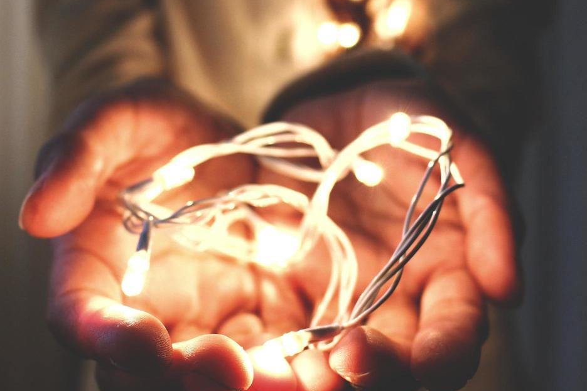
* **measured distance the spot at (188,123) to the string of fairy lights at pixel (314,210) (mm):** 67
* **3D distance between the spot at (367,101) and the spot at (370,234) (mm):** 57
* **farther of the spot at (328,107) and the string of fairy lights at pixel (314,210):** spot at (328,107)
* **distance from camera to the spot at (188,123) (mm):** 263
* **the spot at (367,101) camera depth (mm):** 268
* **the spot at (370,234) depth value (mm):** 264
